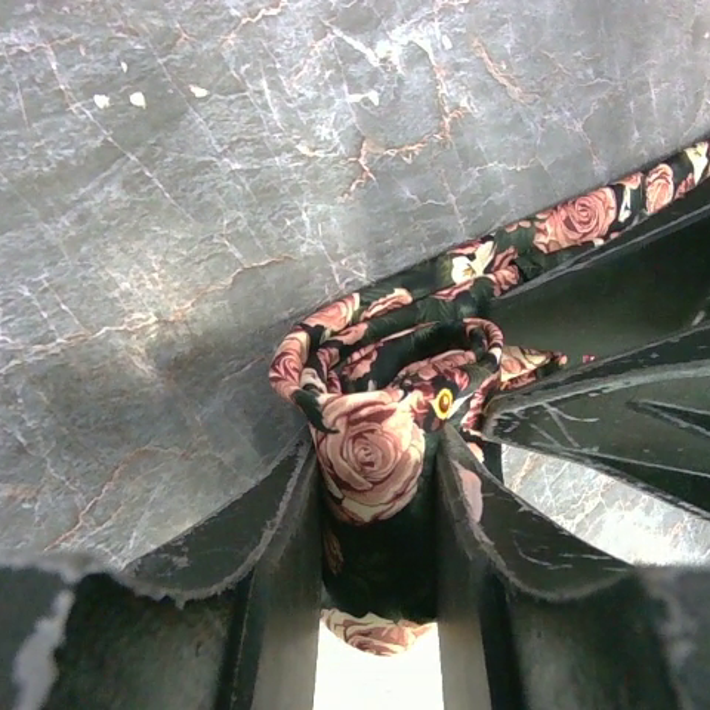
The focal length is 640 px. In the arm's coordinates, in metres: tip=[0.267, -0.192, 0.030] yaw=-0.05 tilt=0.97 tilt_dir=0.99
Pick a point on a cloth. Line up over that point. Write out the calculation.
Cloth: pixel (400, 395)
Where the gripper would land: (325, 422)
Gap right in the picture ~ -0.015 m (as if seen from straight overhead; perspective puts the point's pixel right of the landing spot)
Gap up in the picture ~ 0.014 m
Picture right, in the arm's axes = (cos(yaw), sin(yaw)) = (cos(-0.05), sin(-0.05)) = (0.999, -0.050)
Picture up, in the arm's axes = (-sin(yaw), cos(yaw)) = (0.050, 0.999)
Move = gap right * picture right + gap up * picture up = -0.015 * (0.999, -0.050) + 0.014 * (0.050, 0.999) = (-0.014, 0.015) m
New position = tip + move = (0.267, -0.192) + (-0.014, 0.015) = (0.253, -0.177) m
Length of the move = sqrt((-0.014)**2 + 0.015**2) = 0.021 m
Lined up to begin with (within 0.02 m)? 0.021 >= 0.02, so no
